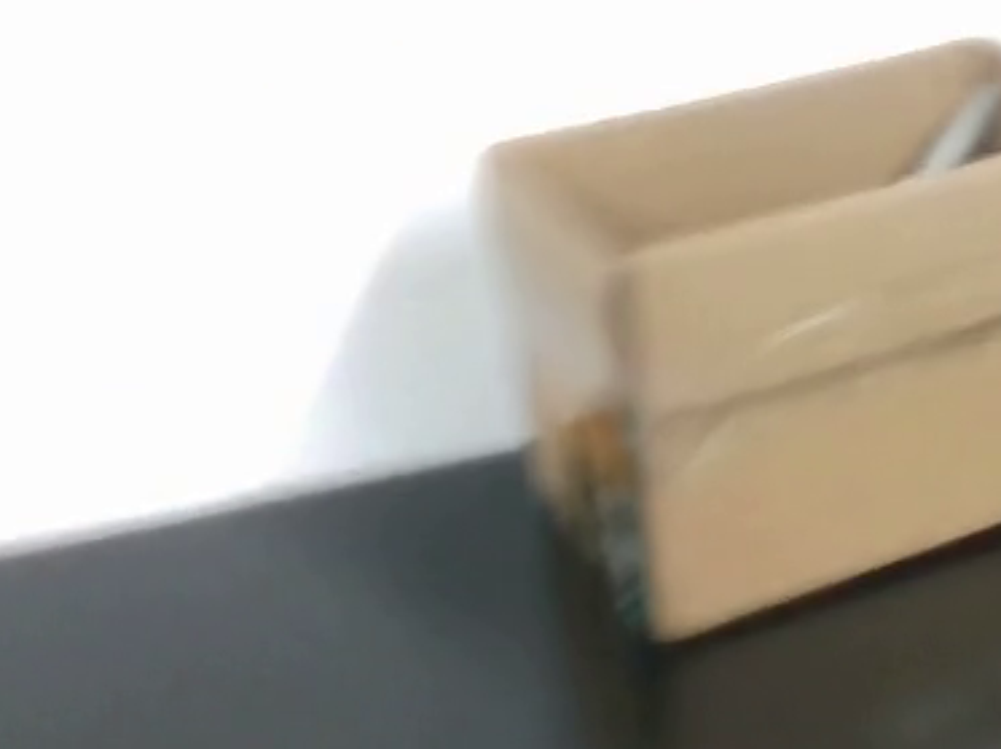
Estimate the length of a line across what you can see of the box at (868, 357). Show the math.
Real size ≈ 16.9 cm
Endpoints: (806, 77), (912, 554)
Size in pixels = √((912 - 806)² + (554 - 77)²) = 489 px
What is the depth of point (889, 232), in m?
0.464
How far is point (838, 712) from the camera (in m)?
0.481
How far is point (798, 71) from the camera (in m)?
0.606
